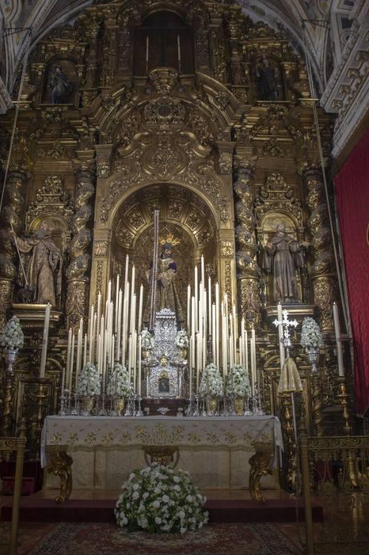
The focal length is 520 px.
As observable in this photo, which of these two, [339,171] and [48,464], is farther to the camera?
[339,171]

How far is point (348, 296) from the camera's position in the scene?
11255 mm

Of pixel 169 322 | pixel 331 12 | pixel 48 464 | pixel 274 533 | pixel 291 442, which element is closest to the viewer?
pixel 274 533

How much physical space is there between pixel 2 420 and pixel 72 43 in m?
9.93

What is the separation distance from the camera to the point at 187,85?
12912mm

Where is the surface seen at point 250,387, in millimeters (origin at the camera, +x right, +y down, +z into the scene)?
(1203, 2008, 9515)

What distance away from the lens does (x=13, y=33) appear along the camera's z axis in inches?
507

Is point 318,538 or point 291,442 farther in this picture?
point 291,442

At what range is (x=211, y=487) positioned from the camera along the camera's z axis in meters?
7.20

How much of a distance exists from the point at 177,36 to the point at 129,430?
11097 millimetres

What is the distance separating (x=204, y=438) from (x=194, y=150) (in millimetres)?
7618

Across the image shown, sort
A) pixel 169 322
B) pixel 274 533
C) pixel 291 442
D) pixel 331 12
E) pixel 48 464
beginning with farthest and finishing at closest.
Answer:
1. pixel 331 12
2. pixel 169 322
3. pixel 291 442
4. pixel 48 464
5. pixel 274 533

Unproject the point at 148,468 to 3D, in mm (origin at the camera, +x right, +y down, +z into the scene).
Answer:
(-411, 2164, 5880)

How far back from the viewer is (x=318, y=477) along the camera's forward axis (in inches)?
320

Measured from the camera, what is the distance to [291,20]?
1356 centimetres

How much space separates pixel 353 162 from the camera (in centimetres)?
1104

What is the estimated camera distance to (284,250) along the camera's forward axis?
11691 mm

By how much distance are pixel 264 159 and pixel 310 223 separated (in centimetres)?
209

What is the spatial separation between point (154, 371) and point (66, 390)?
6.08 feet

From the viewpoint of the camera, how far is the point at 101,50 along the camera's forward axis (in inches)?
535

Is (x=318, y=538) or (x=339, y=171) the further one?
(x=339, y=171)

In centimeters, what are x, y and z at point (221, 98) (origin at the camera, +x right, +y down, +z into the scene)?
(90, -439, 1265)

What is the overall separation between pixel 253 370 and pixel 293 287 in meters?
3.84
